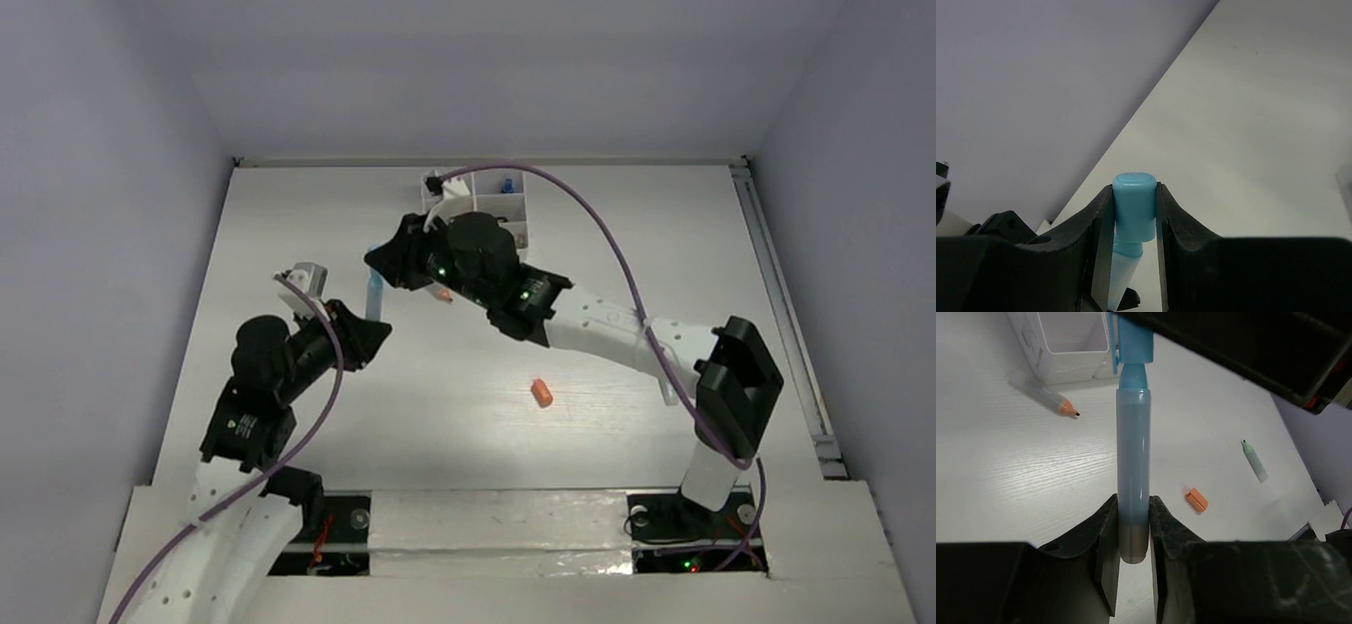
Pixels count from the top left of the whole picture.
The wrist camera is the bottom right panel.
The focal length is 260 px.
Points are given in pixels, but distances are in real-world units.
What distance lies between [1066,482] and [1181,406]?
293mm

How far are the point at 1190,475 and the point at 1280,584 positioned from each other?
443mm

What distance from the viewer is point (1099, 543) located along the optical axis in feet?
0.263

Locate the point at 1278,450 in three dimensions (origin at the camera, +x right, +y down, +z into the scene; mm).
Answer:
(352, -57, 668)

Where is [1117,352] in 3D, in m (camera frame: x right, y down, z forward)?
(-0.012, -0.050, 0.105)

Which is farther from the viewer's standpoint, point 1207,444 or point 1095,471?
point 1207,444

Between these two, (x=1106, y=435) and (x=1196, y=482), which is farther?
(x=1196, y=482)

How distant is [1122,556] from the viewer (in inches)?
3.73

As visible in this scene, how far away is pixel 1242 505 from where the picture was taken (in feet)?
1.699

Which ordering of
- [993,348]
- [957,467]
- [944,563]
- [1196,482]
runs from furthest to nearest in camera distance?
[1196,482], [993,348], [957,467], [944,563]

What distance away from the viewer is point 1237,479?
53.6 cm

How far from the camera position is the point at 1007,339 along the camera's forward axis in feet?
1.204

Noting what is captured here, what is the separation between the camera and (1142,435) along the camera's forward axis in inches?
4.10

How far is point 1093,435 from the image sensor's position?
38.9cm

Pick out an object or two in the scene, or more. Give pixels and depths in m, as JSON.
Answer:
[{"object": "pale-green marker", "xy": [1255, 460], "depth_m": 0.580}, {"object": "light-blue marker", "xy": [1133, 441], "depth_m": 0.105}]

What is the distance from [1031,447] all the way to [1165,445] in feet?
0.738

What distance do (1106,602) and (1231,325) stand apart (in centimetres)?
9.7

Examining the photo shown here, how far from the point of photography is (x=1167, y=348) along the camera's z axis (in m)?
0.564
